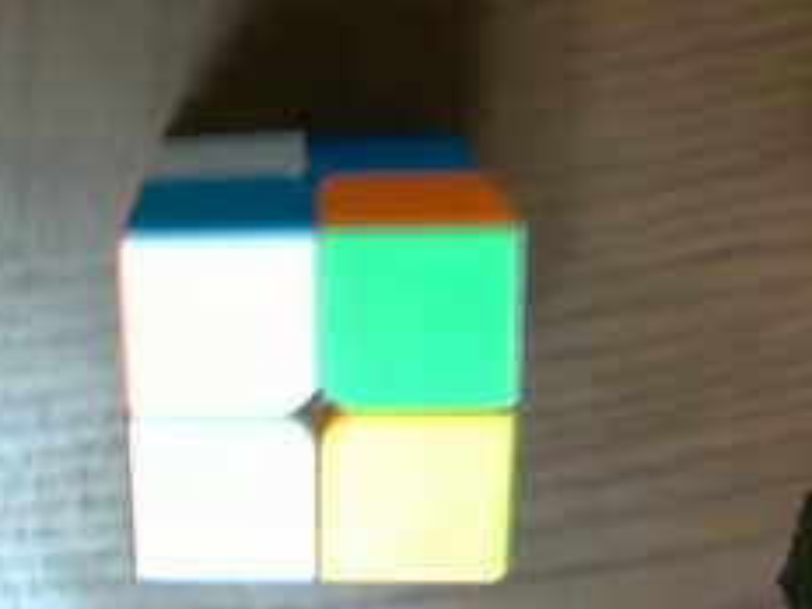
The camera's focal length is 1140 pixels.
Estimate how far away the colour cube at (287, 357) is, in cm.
14.1
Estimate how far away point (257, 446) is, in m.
0.146
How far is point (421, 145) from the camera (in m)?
0.182
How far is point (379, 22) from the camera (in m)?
0.183
